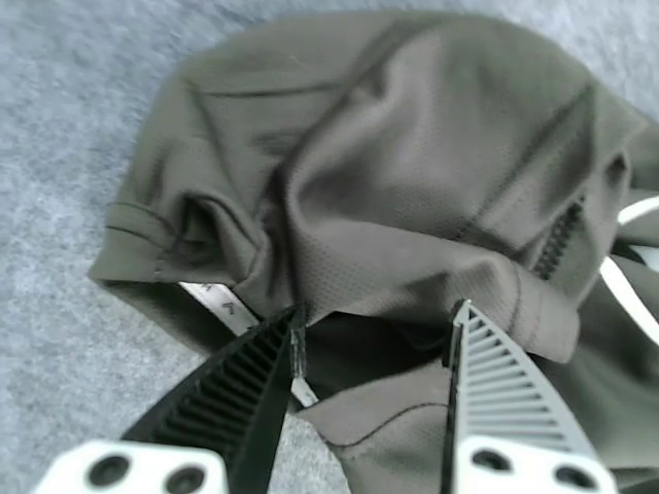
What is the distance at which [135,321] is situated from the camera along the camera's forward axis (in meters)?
0.170

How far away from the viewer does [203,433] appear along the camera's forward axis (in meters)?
0.084

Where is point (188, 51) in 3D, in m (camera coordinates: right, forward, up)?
(-0.048, 0.161, 0.068)

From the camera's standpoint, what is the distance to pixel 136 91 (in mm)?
162

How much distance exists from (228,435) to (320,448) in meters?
0.104

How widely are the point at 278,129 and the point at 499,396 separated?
0.338 feet

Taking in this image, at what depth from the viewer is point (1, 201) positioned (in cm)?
16.4

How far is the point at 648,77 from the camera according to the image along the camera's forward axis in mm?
169

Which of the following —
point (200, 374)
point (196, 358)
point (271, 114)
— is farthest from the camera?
point (196, 358)

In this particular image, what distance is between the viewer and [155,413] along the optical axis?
0.280 feet

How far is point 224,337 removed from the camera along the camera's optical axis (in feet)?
0.530

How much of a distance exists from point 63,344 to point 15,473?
5.5 centimetres

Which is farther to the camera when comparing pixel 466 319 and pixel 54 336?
pixel 54 336

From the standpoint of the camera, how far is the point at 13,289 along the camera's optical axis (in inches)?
6.59

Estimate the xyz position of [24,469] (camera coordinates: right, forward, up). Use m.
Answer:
(-0.115, 0.174, -0.084)

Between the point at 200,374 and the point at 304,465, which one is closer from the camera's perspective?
the point at 200,374

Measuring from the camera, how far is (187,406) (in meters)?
0.088

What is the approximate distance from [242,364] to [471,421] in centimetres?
5.0

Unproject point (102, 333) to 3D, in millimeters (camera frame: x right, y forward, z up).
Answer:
(-83, 170, -31)

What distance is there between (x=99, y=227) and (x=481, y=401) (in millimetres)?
140

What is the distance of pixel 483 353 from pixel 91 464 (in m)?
0.079

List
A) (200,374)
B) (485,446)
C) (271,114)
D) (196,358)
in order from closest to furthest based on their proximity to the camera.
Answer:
(485,446) < (200,374) < (271,114) < (196,358)

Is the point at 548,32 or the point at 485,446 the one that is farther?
the point at 548,32
